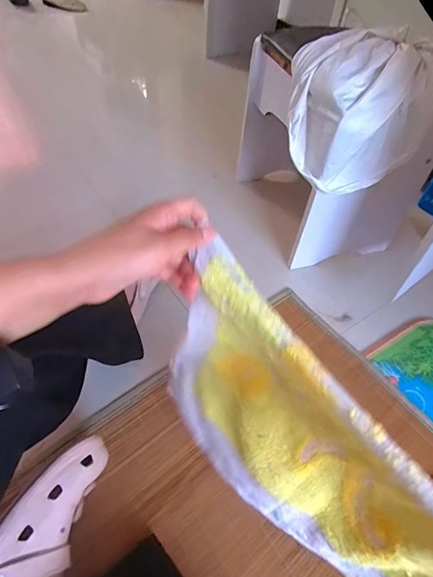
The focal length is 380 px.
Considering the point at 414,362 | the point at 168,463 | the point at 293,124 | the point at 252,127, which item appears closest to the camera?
the point at 168,463

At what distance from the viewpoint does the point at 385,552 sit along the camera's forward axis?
37.2 centimetres

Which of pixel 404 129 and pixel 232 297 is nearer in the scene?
pixel 232 297

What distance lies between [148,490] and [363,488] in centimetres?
31.4

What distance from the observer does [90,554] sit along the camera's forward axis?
1.679 ft

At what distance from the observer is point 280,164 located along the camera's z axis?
1.020 meters

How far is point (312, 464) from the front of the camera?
420 millimetres

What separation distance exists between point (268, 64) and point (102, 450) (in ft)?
2.641

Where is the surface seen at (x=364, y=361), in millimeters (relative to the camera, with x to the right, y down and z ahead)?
(277, 136, 712)

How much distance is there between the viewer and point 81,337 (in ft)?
1.694

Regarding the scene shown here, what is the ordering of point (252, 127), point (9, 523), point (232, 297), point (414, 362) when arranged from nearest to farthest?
point (232, 297) < point (9, 523) < point (414, 362) < point (252, 127)

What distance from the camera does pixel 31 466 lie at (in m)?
0.572

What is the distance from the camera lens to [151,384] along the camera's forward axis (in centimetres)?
65.7

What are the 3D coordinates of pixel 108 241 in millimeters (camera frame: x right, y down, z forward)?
(-76, -33, 262)

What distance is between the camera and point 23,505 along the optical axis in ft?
1.475

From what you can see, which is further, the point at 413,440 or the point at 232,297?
the point at 413,440

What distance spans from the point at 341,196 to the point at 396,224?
8.93 inches

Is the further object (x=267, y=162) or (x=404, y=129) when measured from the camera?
(x=267, y=162)

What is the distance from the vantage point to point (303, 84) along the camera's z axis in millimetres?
628

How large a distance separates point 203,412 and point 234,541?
0.191m

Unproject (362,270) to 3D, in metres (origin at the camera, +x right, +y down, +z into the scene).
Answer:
(0.324, -0.040, 0.835)

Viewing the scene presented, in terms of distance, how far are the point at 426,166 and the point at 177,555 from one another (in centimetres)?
78.3

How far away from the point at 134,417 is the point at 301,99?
0.605m
